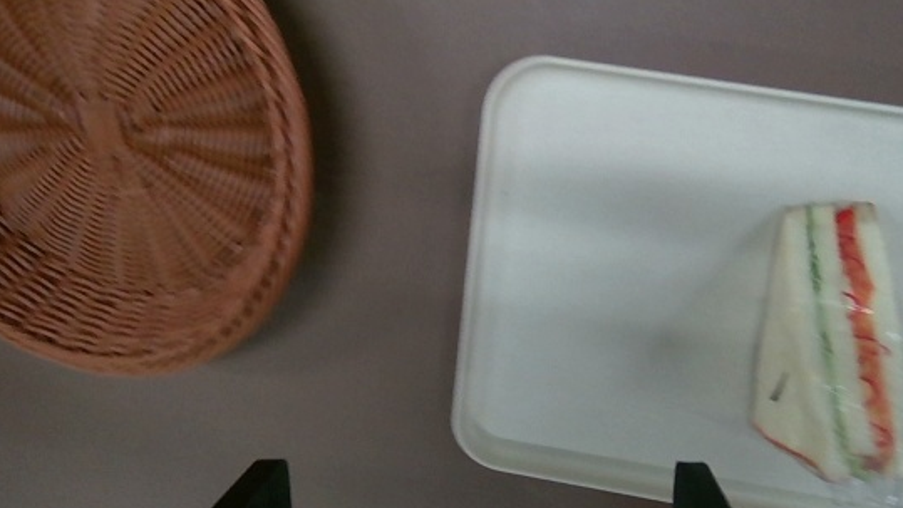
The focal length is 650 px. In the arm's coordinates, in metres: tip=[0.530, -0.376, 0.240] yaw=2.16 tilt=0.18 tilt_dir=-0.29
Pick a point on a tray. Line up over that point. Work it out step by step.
Tray: pixel (634, 188)
Spot straight below the gripper: (568, 237)
Error right in the image ~ 0.039 m
Error up in the image ~ 0.031 m
Image right, in the arm's axes = (cos(yaw), sin(yaw)) = (cos(2.16), sin(2.16)) = (-0.556, 0.831)
Image up, in the arm's axes = (-sin(yaw), cos(yaw)) = (-0.831, -0.556)
Move = error right * image right + error up * image up = 0.039 * (-0.556, 0.831) + 0.031 * (-0.831, -0.556) = (-0.047, 0.015) m
Goal = tip + move = (0.530, -0.376) + (-0.047, 0.015) = (0.483, -0.361) m
Distance to move = sqrt((-0.047)**2 + 0.015**2) = 0.049 m
Already lined up (within 0.02 m)? 0.049 >= 0.02, so no
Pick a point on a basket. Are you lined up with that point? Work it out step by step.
Basket: pixel (153, 141)
Spot straight below the gripper: (568, 237)
Error right in the image ~ -0.252 m
Error up in the image ~ 0.058 m
Image right, in the arm's axes = (cos(yaw), sin(yaw)) = (cos(2.16), sin(2.16)) = (-0.556, 0.831)
Image up, in the arm's axes = (-sin(yaw), cos(yaw)) = (-0.831, -0.556)
Move = error right * image right + error up * image up = -0.252 * (-0.556, 0.831) + 0.058 * (-0.831, -0.556) = (0.092, -0.242) m
Goal = tip + move = (0.530, -0.376) + (0.092, -0.242) = (0.622, -0.618) m
Distance to move = sqrt(0.092**2 + (-0.242)**2) = 0.259 m
Lined up (within 0.02 m)? 0.259 >= 0.02, so no
